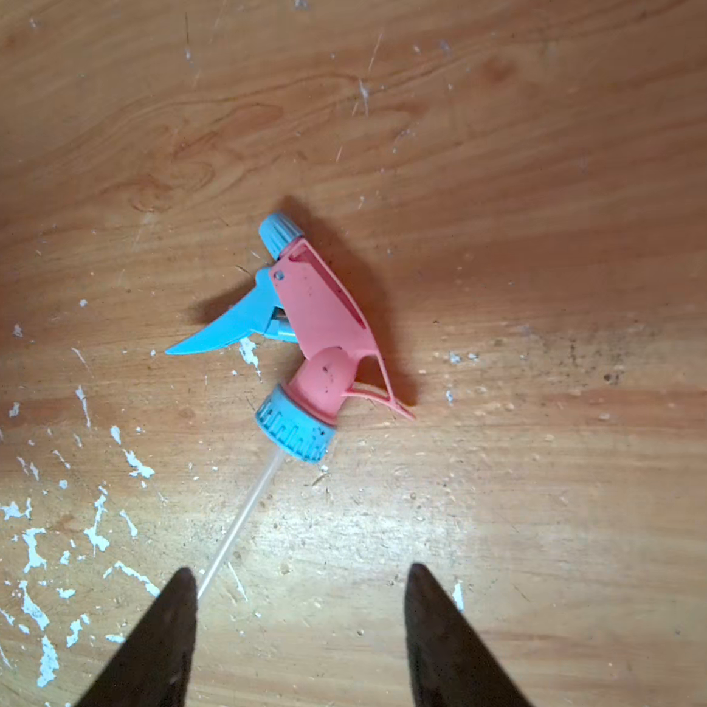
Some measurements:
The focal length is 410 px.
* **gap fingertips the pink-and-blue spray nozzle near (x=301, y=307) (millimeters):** 94
